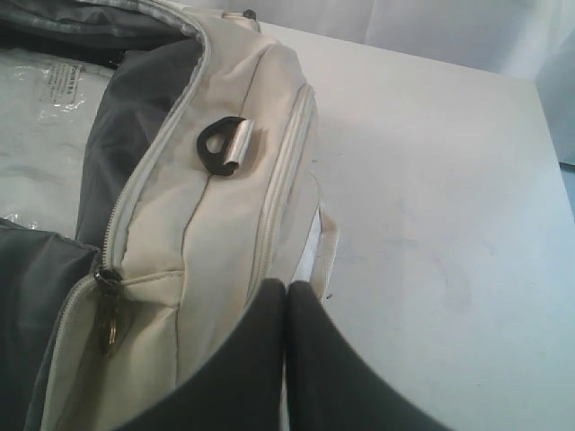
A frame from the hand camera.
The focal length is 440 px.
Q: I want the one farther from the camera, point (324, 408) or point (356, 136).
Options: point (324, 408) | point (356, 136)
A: point (356, 136)
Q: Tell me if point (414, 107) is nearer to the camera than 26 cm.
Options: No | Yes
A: No
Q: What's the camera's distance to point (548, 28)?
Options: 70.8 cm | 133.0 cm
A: 70.8 cm
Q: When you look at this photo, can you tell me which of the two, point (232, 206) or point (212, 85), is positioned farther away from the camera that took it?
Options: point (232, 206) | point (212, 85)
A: point (212, 85)
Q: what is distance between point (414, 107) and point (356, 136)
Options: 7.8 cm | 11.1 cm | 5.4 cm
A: 11.1 cm
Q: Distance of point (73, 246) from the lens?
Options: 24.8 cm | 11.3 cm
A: 24.8 cm
